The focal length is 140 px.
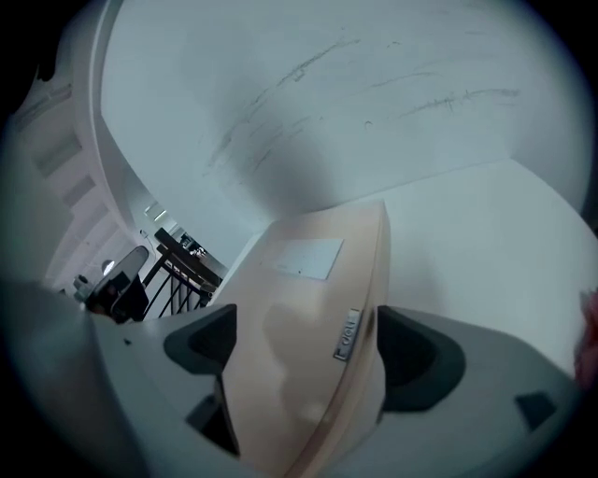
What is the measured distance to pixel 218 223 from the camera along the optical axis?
0.574 m

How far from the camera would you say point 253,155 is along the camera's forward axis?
310mm

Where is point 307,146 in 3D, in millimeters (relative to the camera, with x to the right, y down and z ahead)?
(13, -191, 263)

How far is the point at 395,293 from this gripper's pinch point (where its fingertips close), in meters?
0.128

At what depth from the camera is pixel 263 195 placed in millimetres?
393

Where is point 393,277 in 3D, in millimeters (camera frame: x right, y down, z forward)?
(119, 52, 160)

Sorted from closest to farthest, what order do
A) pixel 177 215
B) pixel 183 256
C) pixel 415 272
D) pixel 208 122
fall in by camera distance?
pixel 415 272, pixel 208 122, pixel 177 215, pixel 183 256

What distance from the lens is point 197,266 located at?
5.613 feet

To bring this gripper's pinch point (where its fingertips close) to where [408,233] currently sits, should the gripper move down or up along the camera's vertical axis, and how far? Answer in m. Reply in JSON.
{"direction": "up", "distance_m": 0.059}

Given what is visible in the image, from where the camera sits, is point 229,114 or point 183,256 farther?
point 183,256

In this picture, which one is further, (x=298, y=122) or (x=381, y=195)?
(x=381, y=195)

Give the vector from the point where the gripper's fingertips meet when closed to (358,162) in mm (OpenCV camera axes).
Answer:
(122, -206, 150)

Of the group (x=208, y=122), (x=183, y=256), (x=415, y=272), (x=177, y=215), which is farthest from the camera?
(x=183, y=256)

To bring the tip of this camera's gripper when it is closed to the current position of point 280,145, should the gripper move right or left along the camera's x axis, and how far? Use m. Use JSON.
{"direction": "left", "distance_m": 0.039}

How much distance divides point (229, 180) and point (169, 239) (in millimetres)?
1851

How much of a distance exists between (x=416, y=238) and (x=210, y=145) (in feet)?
1.684

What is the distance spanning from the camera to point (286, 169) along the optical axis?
0.315m

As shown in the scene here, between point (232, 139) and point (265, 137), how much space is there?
0.322ft

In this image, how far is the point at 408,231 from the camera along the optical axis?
18.5cm

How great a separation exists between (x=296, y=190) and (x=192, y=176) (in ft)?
1.337

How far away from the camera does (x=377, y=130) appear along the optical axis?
20.1cm

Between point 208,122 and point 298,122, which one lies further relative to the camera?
point 208,122

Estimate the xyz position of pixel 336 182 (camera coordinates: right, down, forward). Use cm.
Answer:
(7.9, -12.5, 30.2)

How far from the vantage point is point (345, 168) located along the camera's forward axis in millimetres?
274

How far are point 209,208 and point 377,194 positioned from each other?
23.53 inches

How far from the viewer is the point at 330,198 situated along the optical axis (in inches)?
13.24

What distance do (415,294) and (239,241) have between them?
25.43 inches
